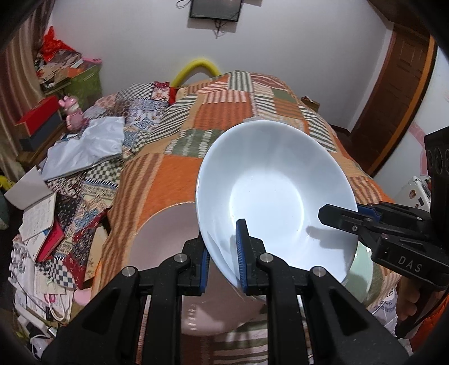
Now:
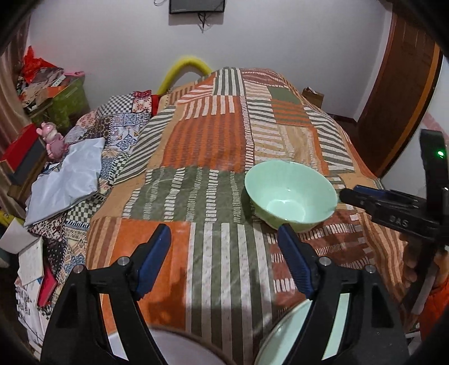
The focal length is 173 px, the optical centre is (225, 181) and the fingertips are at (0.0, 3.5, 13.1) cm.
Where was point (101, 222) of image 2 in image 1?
[143, 157]
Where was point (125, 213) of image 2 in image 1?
[168, 151]
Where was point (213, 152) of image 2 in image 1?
[232, 123]
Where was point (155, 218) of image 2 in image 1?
[192, 155]
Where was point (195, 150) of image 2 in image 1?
[218, 121]
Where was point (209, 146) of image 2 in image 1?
[228, 120]
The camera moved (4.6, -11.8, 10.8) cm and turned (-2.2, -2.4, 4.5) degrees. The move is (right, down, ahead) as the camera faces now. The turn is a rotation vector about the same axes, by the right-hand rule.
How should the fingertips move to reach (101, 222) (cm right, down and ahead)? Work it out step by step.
Match in image 1: (143, 157)
Lens distortion: too large to triangulate
Depth by eye ≈ 22.8 cm
Right of the camera ≈ -20.6 cm
Down from the camera ≈ 6.8 cm
From the fingertips = (right, down, depth) − fingertips = (-20.6, 6.8, 22.8) − (0.0, 3.5, 13.1) = (-20.6, 3.3, 9.7) cm
Is that point where the fingertips would close? no
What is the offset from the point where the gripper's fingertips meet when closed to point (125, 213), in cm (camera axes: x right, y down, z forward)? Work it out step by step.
Match in image 1: (168, 151)
Lens distortion: too large to triangulate
Depth by eye ≈ 23.9 cm
Right of the camera ≈ -15.8 cm
Down from the camera ≈ 5.1 cm
From the fingertips = (right, down, depth) − fingertips = (-15.8, 5.1, 23.9) − (0.0, 3.5, 13.1) = (-15.8, 1.6, 10.8) cm
Is that point where the fingertips would close? no
